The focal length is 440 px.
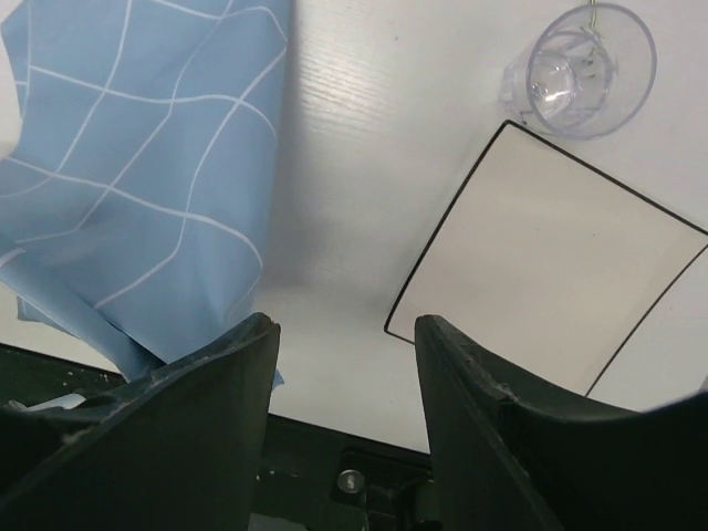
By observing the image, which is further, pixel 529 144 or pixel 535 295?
pixel 535 295

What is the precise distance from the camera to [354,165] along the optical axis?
38.6cm

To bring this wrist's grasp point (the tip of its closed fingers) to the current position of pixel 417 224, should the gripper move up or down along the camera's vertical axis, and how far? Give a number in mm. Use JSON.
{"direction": "up", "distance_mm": 54}

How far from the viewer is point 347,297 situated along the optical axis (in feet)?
1.37

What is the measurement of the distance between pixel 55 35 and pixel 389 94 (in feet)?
0.93

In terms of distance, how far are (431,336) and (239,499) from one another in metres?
0.07

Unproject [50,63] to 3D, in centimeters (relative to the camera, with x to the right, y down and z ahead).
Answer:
(-25.6, -16.9, 36.6)

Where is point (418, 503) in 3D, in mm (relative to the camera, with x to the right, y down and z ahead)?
(67, 240, 427)

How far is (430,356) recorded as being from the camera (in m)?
0.12

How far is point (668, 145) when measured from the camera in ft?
1.24

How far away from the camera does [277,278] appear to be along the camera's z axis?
16.30 inches

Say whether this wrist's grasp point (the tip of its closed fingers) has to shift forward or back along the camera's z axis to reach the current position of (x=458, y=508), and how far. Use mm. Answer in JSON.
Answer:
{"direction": "back", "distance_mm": 54}

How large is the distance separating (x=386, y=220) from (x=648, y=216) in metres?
0.24

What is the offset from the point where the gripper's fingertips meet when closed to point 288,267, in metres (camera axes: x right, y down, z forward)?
(-0.057, -0.014, 0.261)

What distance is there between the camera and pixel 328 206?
0.40 meters

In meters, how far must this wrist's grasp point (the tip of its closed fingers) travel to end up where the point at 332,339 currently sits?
0.29

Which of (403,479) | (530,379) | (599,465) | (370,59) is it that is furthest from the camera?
(403,479)

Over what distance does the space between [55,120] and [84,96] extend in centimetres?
3.3

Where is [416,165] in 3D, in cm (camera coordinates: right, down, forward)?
(5.8, -8.6, 38.5)

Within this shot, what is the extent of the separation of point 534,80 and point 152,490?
0.40 metres

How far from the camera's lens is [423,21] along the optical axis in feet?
1.16

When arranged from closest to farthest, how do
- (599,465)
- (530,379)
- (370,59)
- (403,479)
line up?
(599,465), (530,379), (370,59), (403,479)

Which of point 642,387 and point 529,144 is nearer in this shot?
point 529,144

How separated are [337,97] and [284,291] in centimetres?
18.3

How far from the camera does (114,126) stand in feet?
1.21

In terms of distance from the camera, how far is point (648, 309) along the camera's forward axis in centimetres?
41.8

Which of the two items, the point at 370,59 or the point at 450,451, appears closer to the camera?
the point at 450,451
